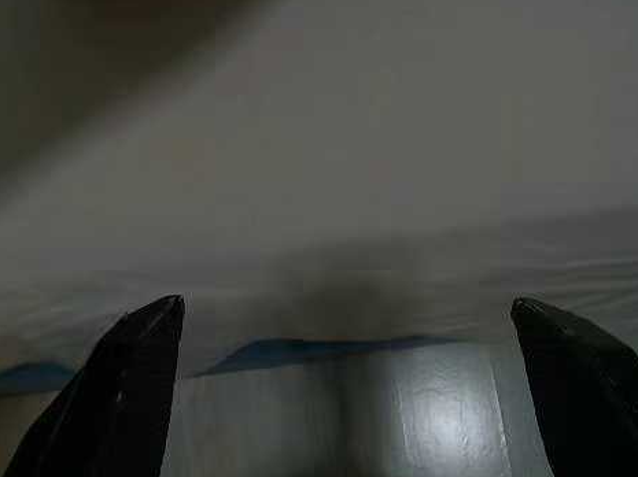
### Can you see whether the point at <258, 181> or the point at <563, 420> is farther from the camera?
The point at <258, 181>.

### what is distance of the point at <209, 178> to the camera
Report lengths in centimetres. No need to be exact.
26 cm.

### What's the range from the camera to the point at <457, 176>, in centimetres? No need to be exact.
25 cm.

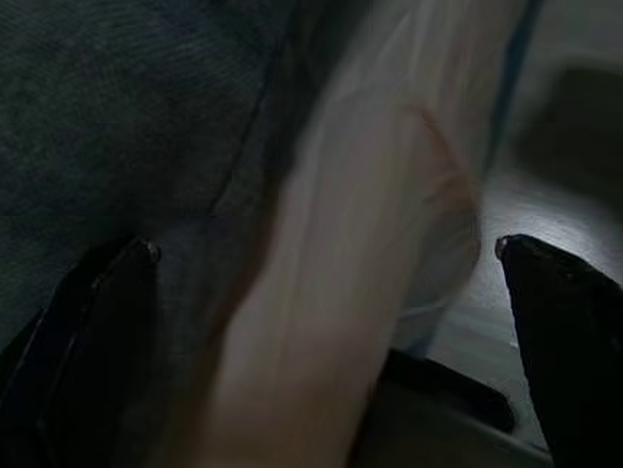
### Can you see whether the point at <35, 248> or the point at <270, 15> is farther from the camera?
The point at <270, 15>.

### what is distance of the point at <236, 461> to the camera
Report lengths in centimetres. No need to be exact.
16 cm.

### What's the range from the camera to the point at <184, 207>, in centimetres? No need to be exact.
12 cm.

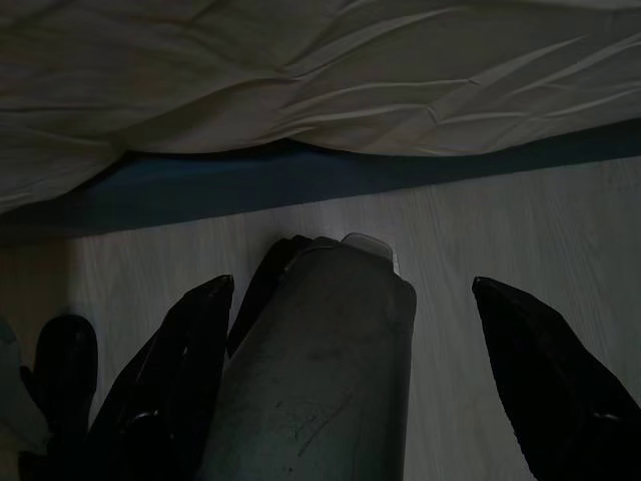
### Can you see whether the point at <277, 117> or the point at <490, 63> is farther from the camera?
The point at <277, 117>.

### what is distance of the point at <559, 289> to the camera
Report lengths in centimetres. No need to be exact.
56 cm.

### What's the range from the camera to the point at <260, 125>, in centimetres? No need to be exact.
25 cm.

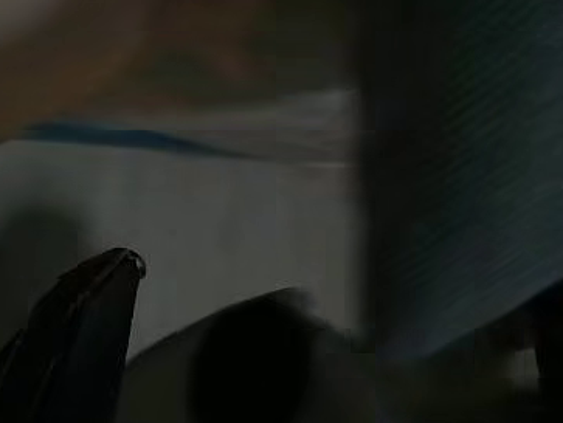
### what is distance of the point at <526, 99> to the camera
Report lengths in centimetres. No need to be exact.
7 cm.

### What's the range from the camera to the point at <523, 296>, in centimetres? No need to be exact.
9 cm.

